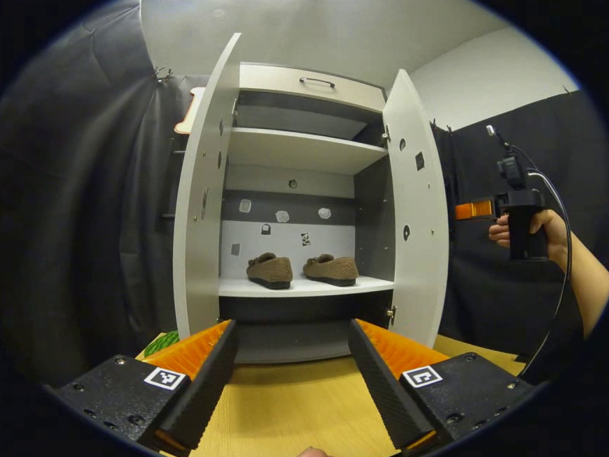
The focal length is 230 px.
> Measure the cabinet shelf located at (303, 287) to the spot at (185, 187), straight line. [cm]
Best guess: 40.8 cm.
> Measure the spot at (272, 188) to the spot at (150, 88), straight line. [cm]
Best guess: 82.7 cm.
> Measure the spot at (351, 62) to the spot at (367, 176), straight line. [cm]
Best guess: 178.2 cm.
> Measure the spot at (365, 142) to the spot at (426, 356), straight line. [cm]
Best guess: 78.6 cm.
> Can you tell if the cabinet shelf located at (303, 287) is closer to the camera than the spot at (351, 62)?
yep
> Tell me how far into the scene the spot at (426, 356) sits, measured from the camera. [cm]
The camera is 8.7 cm from the spot at (426, 356).
